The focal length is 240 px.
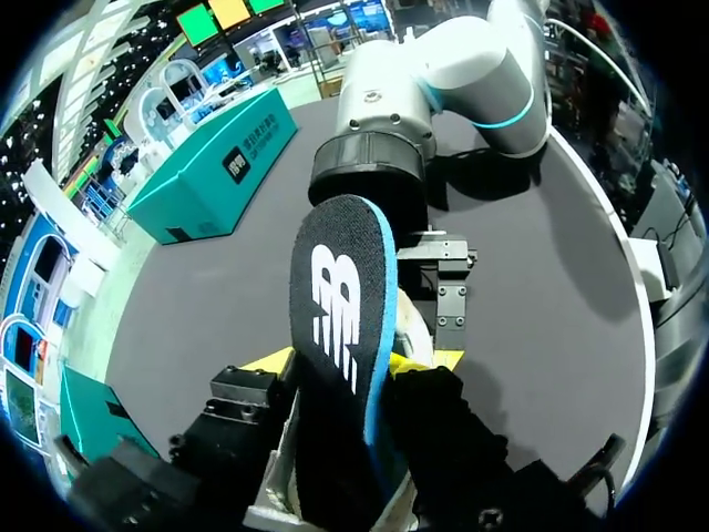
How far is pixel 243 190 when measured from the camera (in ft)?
1.247

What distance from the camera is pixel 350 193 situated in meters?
0.120

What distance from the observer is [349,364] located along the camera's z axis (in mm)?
87

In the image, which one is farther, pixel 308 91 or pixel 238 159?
pixel 308 91

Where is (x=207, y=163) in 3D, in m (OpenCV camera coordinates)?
(-0.219, -0.160, 0.297)

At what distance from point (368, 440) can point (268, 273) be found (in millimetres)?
247

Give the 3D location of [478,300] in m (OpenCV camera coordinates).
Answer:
(0.122, 0.033, 0.192)

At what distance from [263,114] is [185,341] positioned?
17.88 inches

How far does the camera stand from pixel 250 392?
7.1cm

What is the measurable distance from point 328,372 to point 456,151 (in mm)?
369

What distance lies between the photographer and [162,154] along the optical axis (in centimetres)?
367.4

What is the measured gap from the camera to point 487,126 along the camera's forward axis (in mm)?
180

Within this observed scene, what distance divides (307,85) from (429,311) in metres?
5.215

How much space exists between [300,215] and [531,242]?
304 millimetres

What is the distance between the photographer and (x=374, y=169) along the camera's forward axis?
4.01 inches

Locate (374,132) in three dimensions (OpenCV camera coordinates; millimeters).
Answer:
(15, -70, 110)

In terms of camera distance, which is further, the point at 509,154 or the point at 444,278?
the point at 509,154

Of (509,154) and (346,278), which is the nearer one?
(346,278)

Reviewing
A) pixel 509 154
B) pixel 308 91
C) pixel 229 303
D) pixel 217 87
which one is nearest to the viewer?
pixel 509 154

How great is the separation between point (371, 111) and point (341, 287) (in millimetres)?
151

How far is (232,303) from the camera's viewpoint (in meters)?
0.279

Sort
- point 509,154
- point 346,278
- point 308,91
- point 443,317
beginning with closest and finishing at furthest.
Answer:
1. point 346,278
2. point 443,317
3. point 509,154
4. point 308,91

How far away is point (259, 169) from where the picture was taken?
41.7cm
